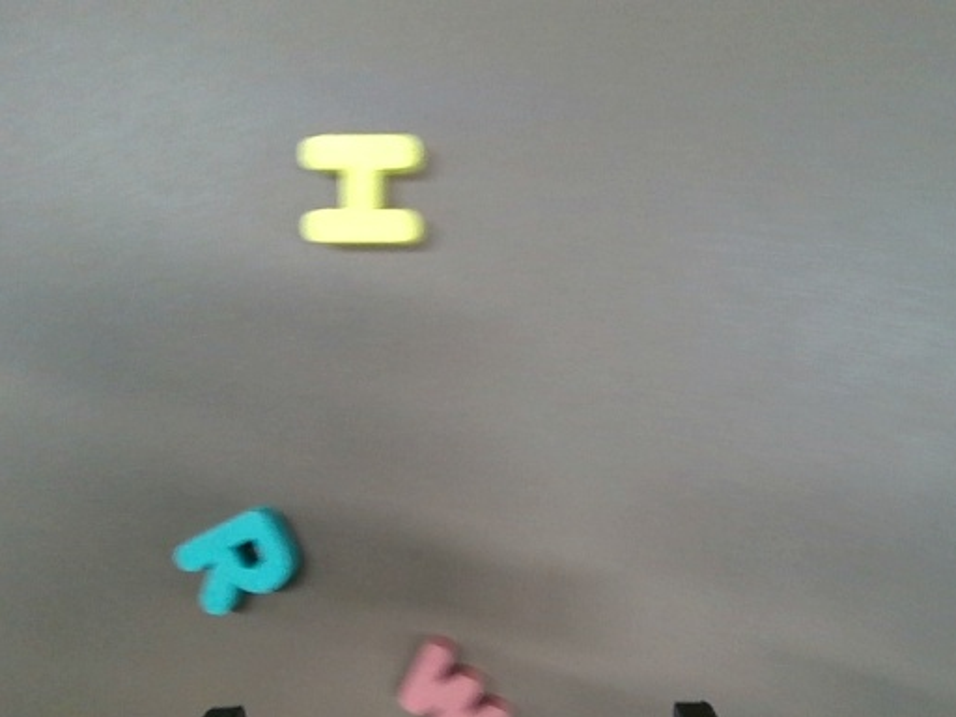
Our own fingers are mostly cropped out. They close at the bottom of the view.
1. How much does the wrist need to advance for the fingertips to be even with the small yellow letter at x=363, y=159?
57 millimetres.
